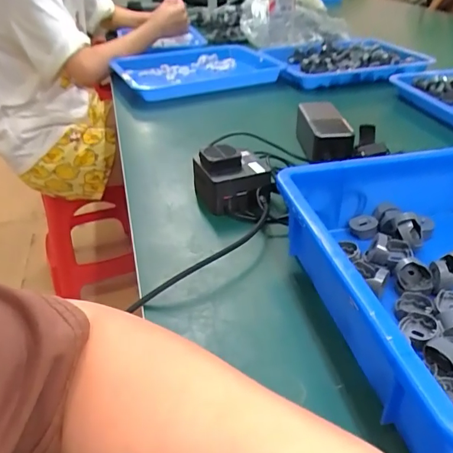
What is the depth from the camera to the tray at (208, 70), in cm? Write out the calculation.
Opposite edges: (126, 83), (283, 64)
Actual size across the view ~ 33.4 cm
Size in pixels = sqrt((283 - 126)**2 + (83 - 64)**2) = 158 px
Focal length ~ 440 px
Distance from the camera = focal length * actual size / size in pixels = 440 * 33.4 / 158 = 93.0 cm
